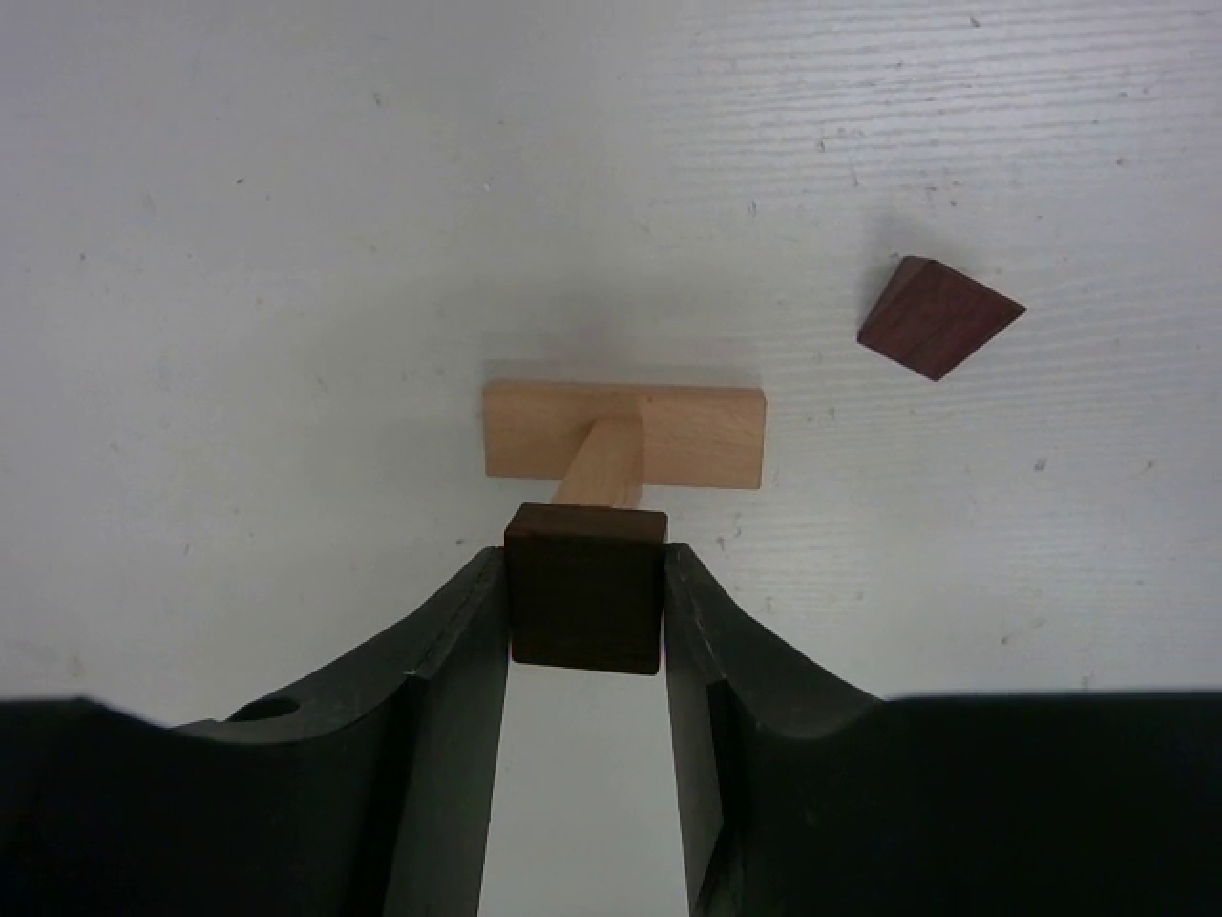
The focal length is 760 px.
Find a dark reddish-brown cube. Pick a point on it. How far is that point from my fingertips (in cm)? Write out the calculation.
Where the fingertips would meet: pixel (588, 561), depth: about 14.9 cm
Dark reddish-brown cube: pixel (583, 564), depth: about 14.0 cm
Forward = object depth - fingertip depth = 14.0 - 14.9 = -0.9 cm
Right of the fingertips: about -0.1 cm
Down from the fingertips: about -0.1 cm
Distance = sqrt(forward^2 + right^2 + down^2) = sqrt((-0.9)^2 + (-0.1)^2 + (-0.1)^2) = 0.9 cm
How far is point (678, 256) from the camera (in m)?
0.233
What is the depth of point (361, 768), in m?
0.062
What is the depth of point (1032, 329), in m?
0.227
